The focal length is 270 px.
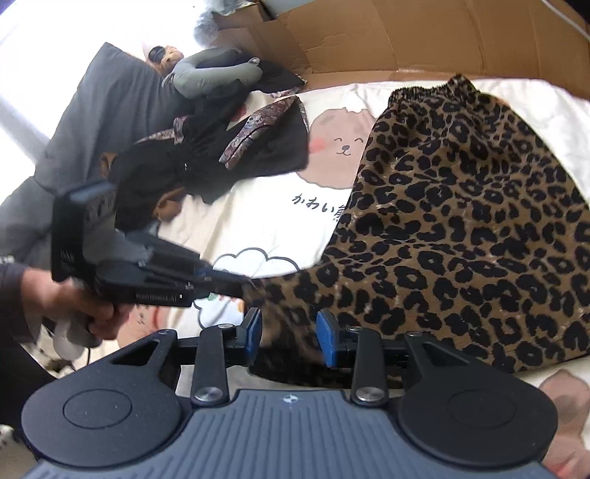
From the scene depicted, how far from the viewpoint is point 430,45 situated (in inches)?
15.69

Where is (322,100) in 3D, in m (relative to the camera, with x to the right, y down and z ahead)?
(0.065, -0.332, 0.541)

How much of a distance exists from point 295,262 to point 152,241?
6.90 inches

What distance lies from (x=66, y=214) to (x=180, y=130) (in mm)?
525

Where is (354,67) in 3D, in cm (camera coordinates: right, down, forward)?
(16.8, -49.4, 60.6)

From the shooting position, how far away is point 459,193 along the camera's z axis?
262 mm

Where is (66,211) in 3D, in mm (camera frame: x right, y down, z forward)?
(-182, -32, 163)

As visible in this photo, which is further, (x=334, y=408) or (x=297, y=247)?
(x=297, y=247)

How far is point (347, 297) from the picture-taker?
0.252 metres

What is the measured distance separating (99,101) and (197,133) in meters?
0.412

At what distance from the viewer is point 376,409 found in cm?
5.2

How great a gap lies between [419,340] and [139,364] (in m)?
0.089

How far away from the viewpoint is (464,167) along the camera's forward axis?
273 mm

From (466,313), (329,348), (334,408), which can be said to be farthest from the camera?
(466,313)

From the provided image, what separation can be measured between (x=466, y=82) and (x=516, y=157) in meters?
0.149

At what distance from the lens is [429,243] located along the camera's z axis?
0.253 meters

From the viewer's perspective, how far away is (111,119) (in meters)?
0.635

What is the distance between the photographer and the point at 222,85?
0.636 m

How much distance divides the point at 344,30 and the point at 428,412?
756 millimetres

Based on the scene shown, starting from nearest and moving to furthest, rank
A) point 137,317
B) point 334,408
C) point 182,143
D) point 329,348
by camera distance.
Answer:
1. point 334,408
2. point 329,348
3. point 137,317
4. point 182,143

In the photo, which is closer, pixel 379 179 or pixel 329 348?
pixel 329 348

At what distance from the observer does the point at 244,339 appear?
97 mm
